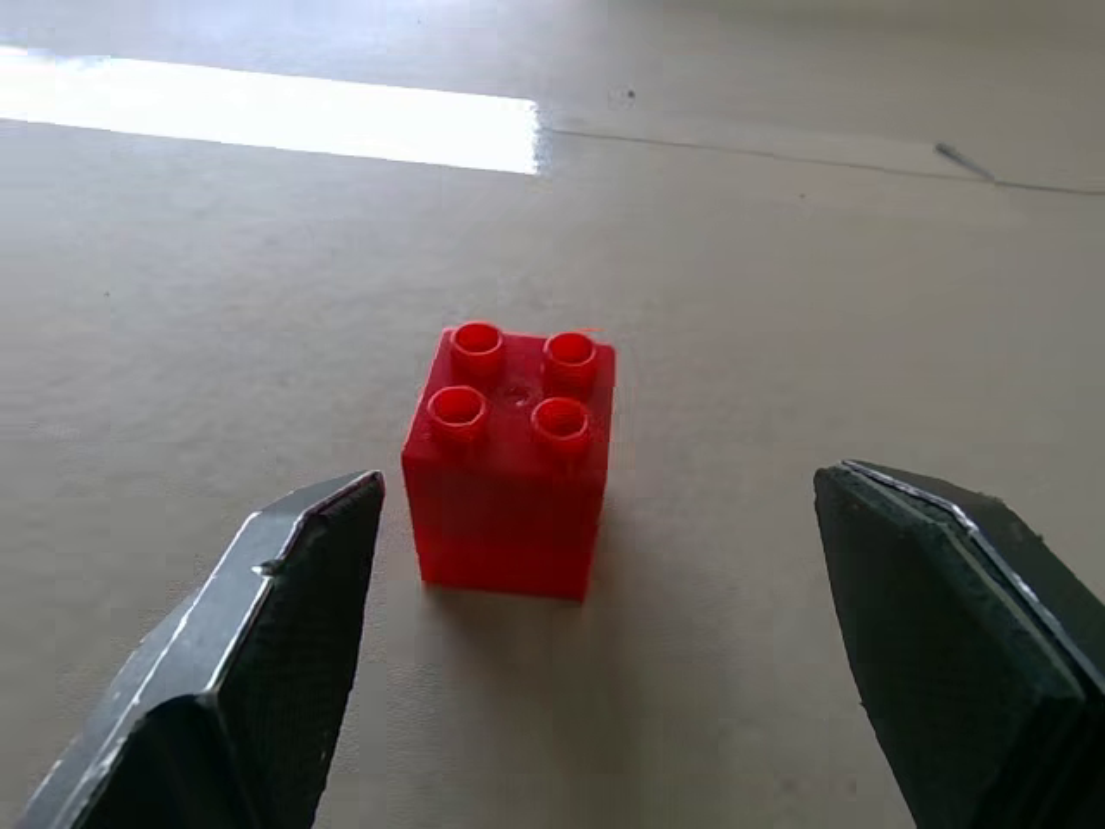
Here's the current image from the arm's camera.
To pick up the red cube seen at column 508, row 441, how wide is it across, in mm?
30
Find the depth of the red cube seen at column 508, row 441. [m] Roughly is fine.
0.10
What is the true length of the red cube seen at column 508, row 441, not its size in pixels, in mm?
45
